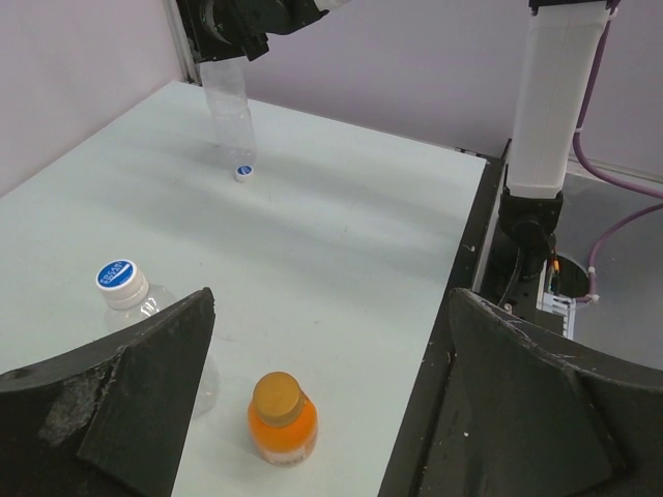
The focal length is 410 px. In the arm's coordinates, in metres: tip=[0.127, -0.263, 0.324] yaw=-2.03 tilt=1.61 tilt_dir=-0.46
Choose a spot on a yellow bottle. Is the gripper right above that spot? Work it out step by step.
Yellow bottle: at (282, 413)
Spot straight below the gripper: (330, 490)
Error right in the image: about -0.039 m
Error up in the image: about 0.031 m
Image right, in the arm's axes = (cos(yaw), sin(yaw)) = (cos(-2.03), sin(-2.03)) = (-0.443, -0.896)
Image up, in the arm's axes = (-sin(yaw), cos(yaw)) = (0.896, -0.443)
Move = error right * image right + error up * image up = -0.039 * (-0.443, -0.896) + 0.031 * (0.896, -0.443) = (0.045, 0.021) m
New position = tip + move = (0.127, -0.263) + (0.045, 0.021) = (0.172, -0.242) m
Distance to move = sqrt(0.045^2 + 0.021^2) = 0.050 m
Lined up (within 0.02 m)? 0.050 >= 0.02, so no
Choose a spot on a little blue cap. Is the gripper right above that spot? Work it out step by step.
Little blue cap: at (122, 285)
Spot straight below the gripper: (330, 490)
Error right in the image: about -0.147 m
Error up in the image: about 0.085 m
Image right, in the arm's axes = (cos(yaw), sin(yaw)) = (cos(-2.03), sin(-2.03)) = (-0.443, -0.896)
Image up, in the arm's axes = (-sin(yaw), cos(yaw)) = (0.896, -0.443)
Move = error right * image right + error up * image up = -0.147 * (-0.443, -0.896) + 0.085 * (0.896, -0.443) = (0.141, 0.094) m
New position = tip + move = (0.127, -0.263) + (0.141, 0.094) = (0.268, -0.169) m
Distance to move = sqrt(0.141^2 + 0.094^2) = 0.169 m
Lined up (within 0.02 m)? 0.169 >= 0.02, so no
